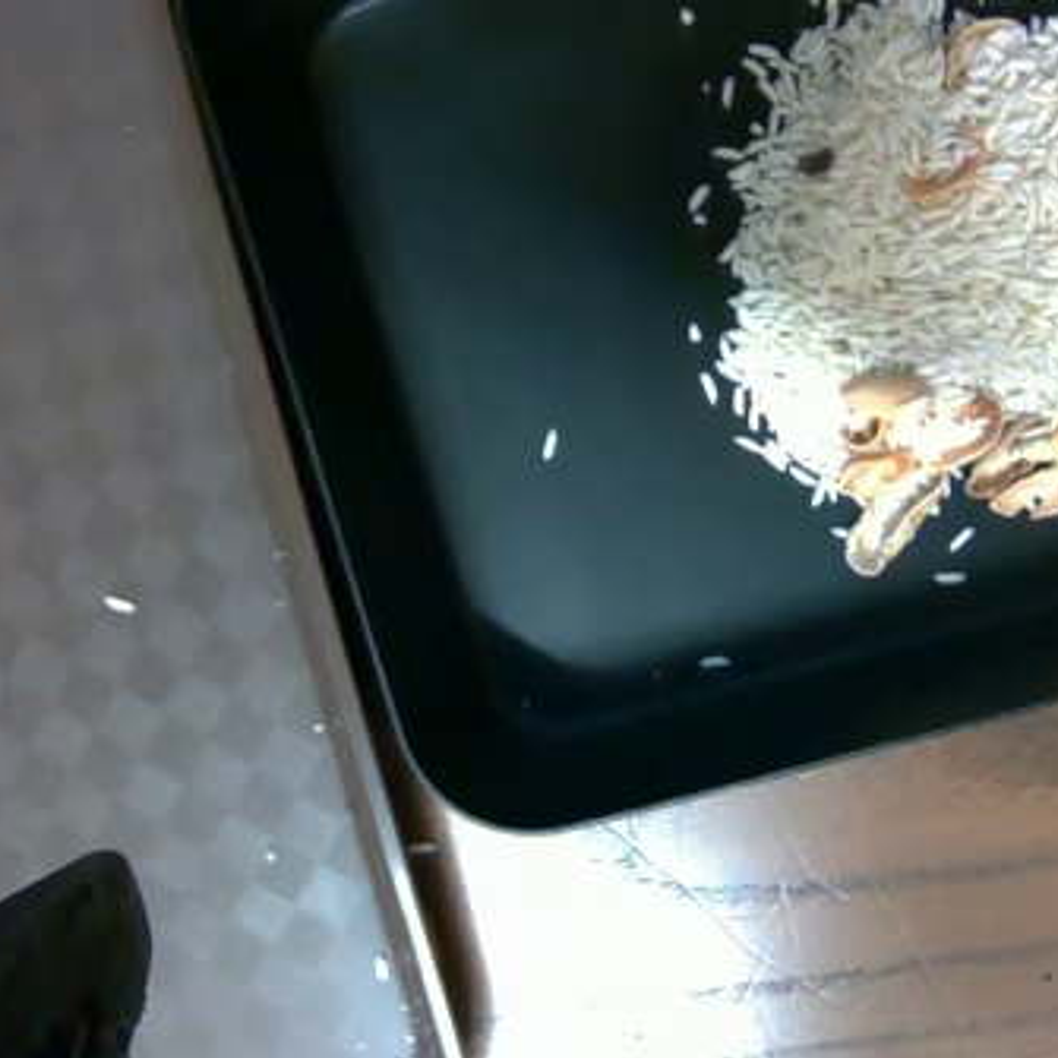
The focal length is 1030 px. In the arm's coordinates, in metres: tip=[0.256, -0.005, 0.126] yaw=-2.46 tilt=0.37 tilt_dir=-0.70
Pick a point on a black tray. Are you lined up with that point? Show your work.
Black tray: at (465, 140)
Going straight down, the gripper lands at: (658, 679)
Error right in the picture: about -0.043 m
Error up in the picture: about 0.119 m
Picture right, in the arm's axes = (cos(yaw), sin(yaw)) = (cos(-2.46), sin(-2.46)) = (-0.777, -0.630)
Picture up, in the arm's axes = (-sin(yaw), cos(yaw)) = (0.630, -0.777)
Move = error right * picture right + error up * picture up = -0.043 * (-0.777, -0.630) + 0.119 * (0.630, -0.777) = (0.108, -0.065) m
Target = tip + move = (0.256, -0.005) + (0.108, -0.065) = (0.364, -0.070) m
Length of the move = sqrt(0.108^2 + (-0.065)^2) = 0.126 m
Lined up (within 0.02 m)? 0.126 >= 0.02, so no
